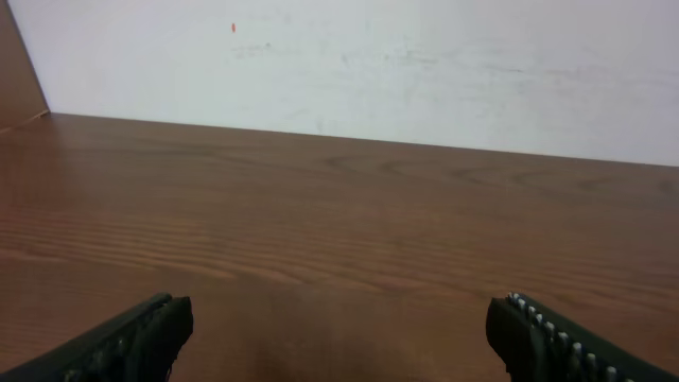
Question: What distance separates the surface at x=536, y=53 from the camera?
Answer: Approximately 53.3 cm.

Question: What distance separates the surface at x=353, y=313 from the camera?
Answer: Approximately 29.4 cm.

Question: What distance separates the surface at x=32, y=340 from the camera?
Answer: Approximately 25.1 cm.

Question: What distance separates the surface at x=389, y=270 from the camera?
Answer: Approximately 34.1 cm.

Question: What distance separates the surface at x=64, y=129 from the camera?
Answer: Approximately 55.7 cm.

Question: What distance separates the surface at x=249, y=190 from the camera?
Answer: Approximately 44.4 cm.

